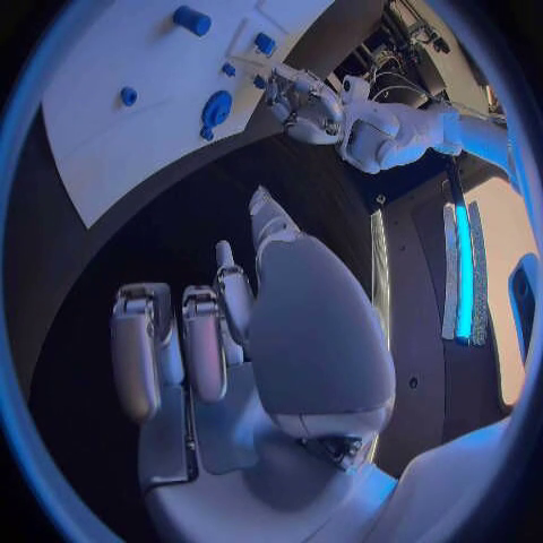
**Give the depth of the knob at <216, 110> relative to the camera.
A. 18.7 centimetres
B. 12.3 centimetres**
A. 18.7 centimetres

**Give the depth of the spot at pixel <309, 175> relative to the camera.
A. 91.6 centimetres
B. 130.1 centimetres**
B. 130.1 centimetres

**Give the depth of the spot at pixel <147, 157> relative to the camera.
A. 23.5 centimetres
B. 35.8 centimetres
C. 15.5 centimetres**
C. 15.5 centimetres

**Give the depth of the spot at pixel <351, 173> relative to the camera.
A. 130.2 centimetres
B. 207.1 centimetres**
B. 207.1 centimetres

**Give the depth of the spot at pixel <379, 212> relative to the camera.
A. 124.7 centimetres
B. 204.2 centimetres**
B. 204.2 centimetres

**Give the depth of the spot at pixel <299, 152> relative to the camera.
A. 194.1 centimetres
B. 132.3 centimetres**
B. 132.3 centimetres

